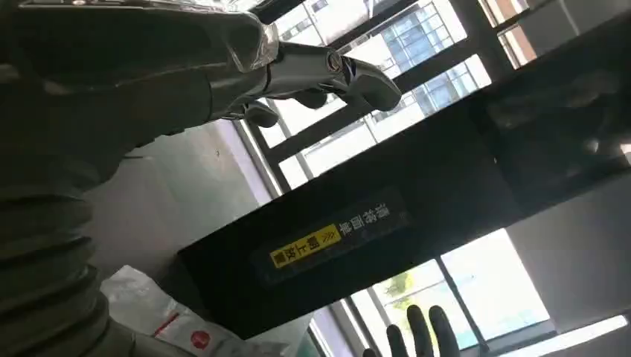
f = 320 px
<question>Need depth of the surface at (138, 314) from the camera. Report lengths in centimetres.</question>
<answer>33 cm</answer>
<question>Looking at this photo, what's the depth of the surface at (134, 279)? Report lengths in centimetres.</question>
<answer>35 cm</answer>
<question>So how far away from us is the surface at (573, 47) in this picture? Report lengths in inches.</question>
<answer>14 in</answer>
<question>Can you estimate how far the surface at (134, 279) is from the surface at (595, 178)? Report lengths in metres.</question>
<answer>0.55 m</answer>
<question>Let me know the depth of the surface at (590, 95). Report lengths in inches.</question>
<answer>15 in</answer>
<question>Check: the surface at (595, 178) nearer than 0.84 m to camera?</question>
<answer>yep</answer>
